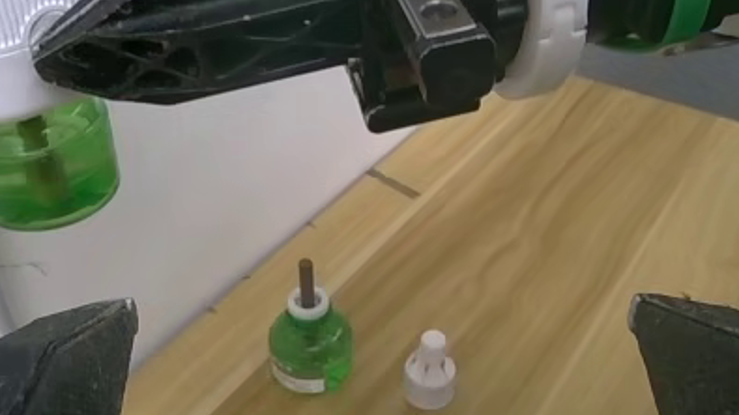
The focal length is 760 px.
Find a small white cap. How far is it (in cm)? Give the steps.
Location: (429, 369)
Endpoints: (405, 369), (455, 369)
Size in pixels = 455 - 405 = 50 px
Physical size ≈ 2.5 cm
Depth = focal length × physical size / size in pixels = 760 × 2.5 / 50 = 38.0 cm
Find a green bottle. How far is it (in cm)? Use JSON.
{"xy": [32, 163], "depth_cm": 19.7}
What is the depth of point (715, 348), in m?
0.084
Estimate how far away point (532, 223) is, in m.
0.495
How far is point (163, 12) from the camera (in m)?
0.155
